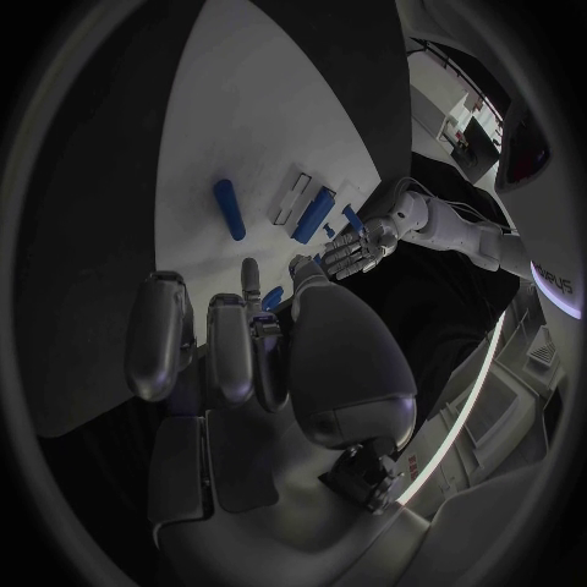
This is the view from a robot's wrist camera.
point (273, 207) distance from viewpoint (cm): 18.7
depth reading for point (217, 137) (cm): 9.1
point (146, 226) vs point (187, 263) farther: point (187, 263)
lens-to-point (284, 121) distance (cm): 11.3
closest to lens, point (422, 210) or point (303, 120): point (303, 120)
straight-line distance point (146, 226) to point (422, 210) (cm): 49.5
